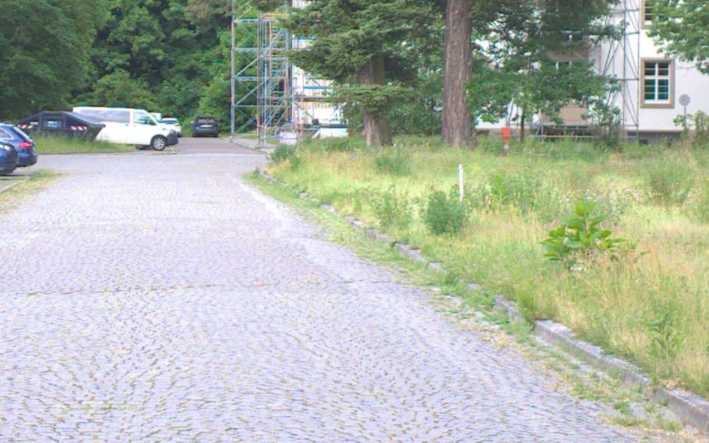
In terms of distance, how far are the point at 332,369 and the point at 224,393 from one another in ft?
4.71

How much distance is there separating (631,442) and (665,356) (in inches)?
102

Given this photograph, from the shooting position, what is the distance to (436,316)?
18623 mm

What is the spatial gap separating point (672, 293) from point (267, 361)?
319 centimetres

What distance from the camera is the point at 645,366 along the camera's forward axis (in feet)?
48.1

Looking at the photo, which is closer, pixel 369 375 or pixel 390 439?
pixel 390 439

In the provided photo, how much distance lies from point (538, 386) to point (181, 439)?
10.9 feet

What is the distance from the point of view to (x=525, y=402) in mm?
13044

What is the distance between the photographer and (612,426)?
12241 mm

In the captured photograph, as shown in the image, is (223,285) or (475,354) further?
(223,285)

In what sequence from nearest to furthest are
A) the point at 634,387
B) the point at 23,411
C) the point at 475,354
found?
1. the point at 23,411
2. the point at 634,387
3. the point at 475,354

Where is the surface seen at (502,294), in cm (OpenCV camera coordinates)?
(126, 62, 2021)

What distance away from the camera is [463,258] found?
24181 mm

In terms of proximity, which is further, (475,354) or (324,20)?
(324,20)

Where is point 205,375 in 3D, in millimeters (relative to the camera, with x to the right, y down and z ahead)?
(-847, 874, 13431)

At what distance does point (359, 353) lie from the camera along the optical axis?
1503 cm

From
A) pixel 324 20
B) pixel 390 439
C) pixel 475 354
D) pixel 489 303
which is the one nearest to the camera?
pixel 390 439

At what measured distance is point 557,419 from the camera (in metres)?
12.4

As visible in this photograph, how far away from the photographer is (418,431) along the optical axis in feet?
38.0

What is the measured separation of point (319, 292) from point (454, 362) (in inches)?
228

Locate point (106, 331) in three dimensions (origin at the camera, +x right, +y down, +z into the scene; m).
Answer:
(-1.71, 0.75, 16.26)

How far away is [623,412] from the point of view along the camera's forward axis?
1289 centimetres

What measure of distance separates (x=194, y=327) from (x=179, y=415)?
4.93 meters
